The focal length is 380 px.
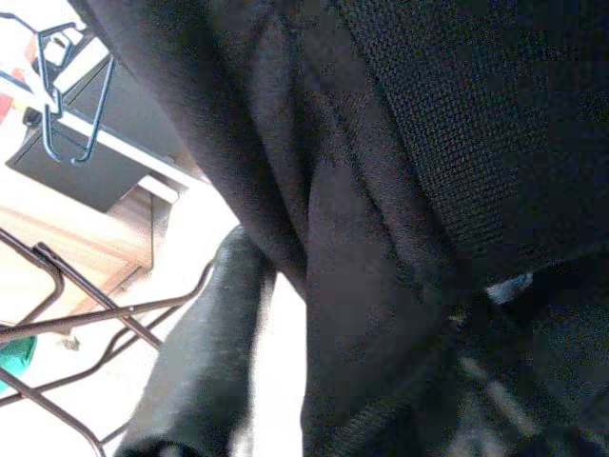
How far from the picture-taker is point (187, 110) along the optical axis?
2.42 inches

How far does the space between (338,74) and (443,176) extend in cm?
2.2

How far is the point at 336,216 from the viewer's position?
0.061 m

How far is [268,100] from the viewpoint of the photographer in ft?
0.198

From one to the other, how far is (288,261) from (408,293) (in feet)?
0.085

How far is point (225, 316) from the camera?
0.204 ft

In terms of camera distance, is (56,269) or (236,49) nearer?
(236,49)

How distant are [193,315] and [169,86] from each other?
37 millimetres

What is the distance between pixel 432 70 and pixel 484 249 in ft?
0.090

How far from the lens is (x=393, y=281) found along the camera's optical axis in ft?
0.192

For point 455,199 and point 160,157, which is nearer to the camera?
point 455,199

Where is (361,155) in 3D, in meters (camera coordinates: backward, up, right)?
(-0.059, 0.012, 0.009)

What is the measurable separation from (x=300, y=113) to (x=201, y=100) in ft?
0.052

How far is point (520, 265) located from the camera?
60 millimetres

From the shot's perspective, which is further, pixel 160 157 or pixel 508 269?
pixel 160 157

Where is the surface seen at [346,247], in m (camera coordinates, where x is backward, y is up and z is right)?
(-0.061, -0.002, 0.007)

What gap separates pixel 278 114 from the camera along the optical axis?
0.061 meters

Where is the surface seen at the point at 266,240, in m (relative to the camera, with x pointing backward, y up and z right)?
(-0.073, -0.002, -0.007)

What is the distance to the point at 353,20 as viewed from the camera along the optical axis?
54 mm

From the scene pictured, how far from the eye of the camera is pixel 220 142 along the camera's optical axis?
64 mm

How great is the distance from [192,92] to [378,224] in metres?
0.036
